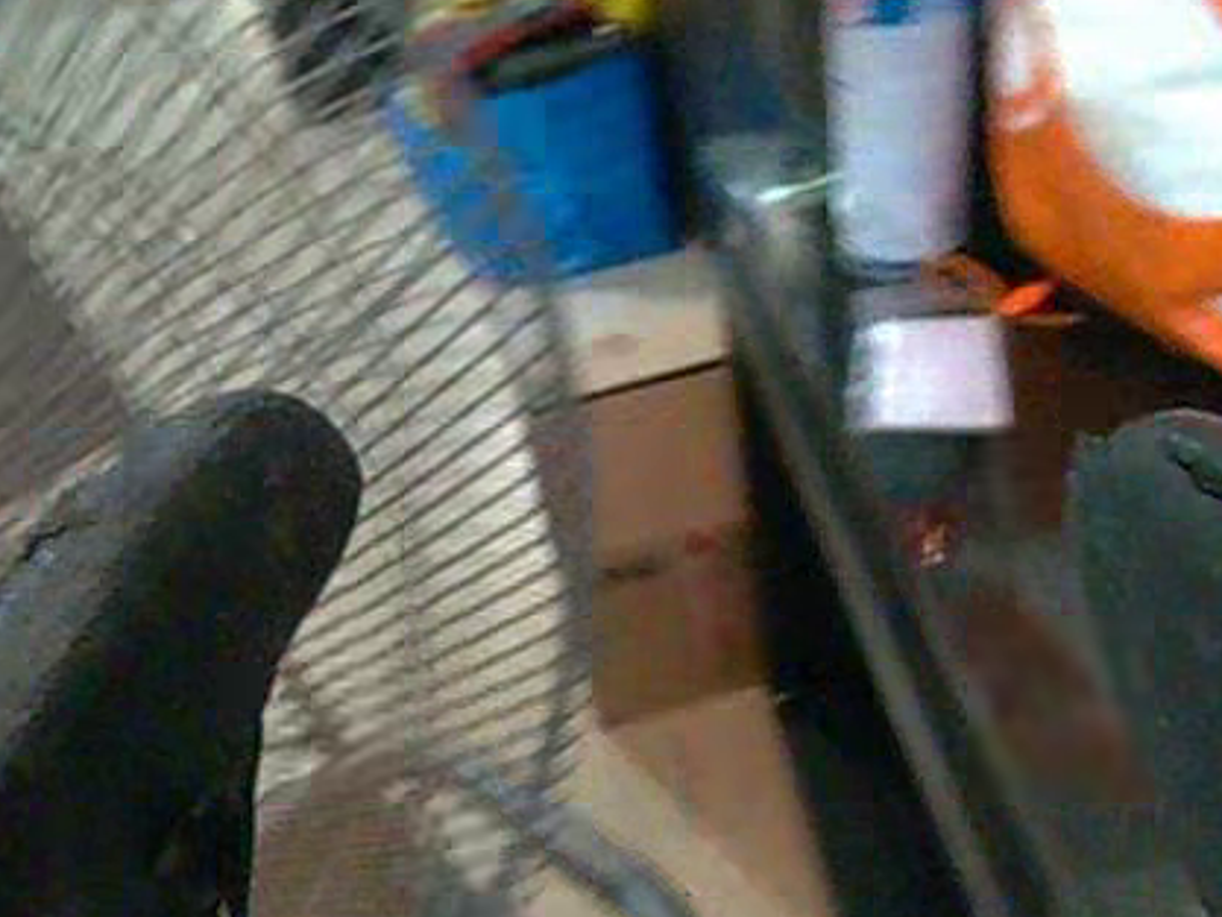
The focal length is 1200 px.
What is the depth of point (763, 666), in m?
1.044
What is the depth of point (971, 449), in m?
0.468
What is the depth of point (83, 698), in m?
0.063
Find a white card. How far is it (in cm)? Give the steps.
Location: (927, 373)
Endpoints: (854, 373), (1006, 373)
Span in pixels = 1006 − 854 = 152 px
Real span ≈ 6.3 cm
Depth = focal length × real span / span in pixels = 1200 × 6.3 / 152 = 49.7 cm
